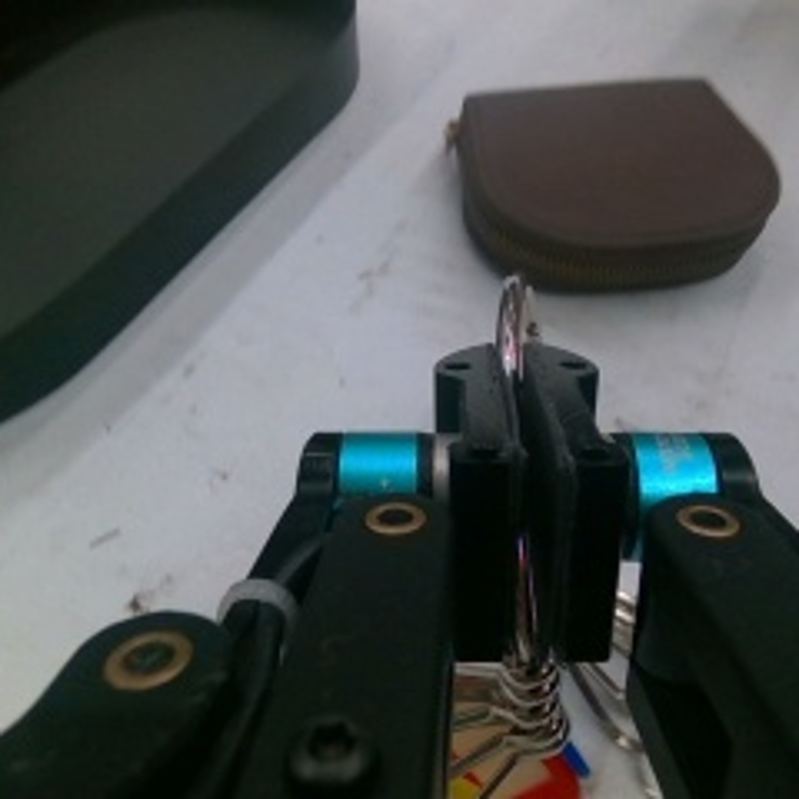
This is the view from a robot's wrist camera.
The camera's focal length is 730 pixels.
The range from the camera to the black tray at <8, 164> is 28.3 cm.
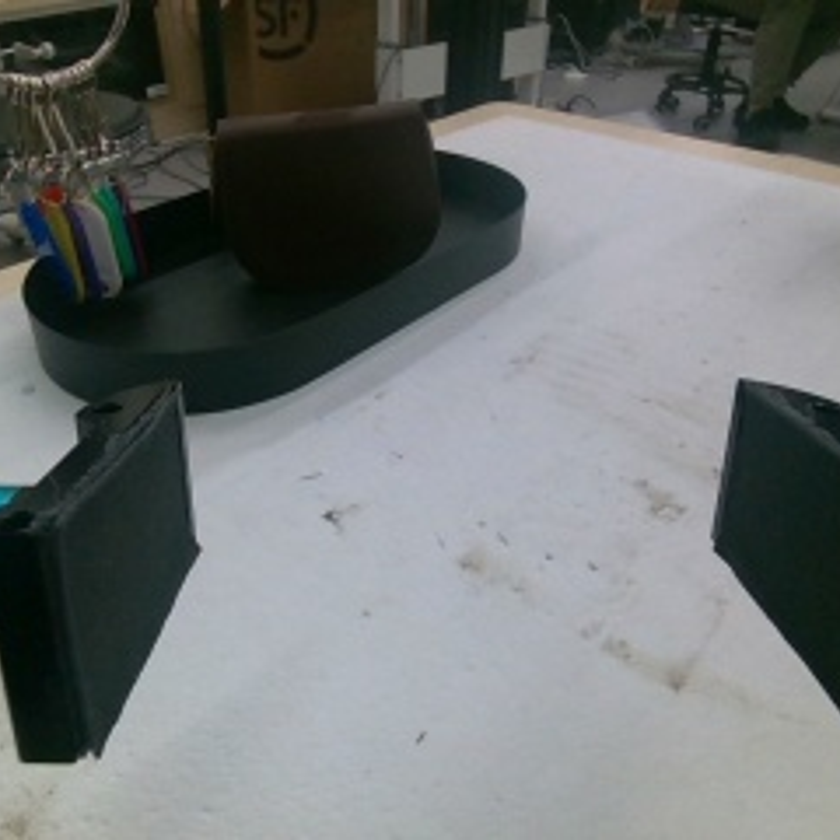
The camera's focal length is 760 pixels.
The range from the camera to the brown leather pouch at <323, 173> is 36.2 cm.
